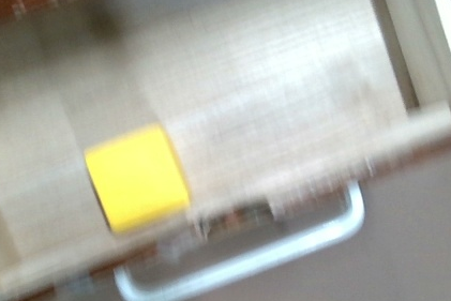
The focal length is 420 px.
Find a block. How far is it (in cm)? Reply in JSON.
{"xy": [136, 177], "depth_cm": 24.3}
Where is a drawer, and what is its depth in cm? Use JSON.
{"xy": [299, 55], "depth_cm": 28.8}
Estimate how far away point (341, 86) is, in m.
0.290
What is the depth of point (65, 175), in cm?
29.0
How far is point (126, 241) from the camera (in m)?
0.246
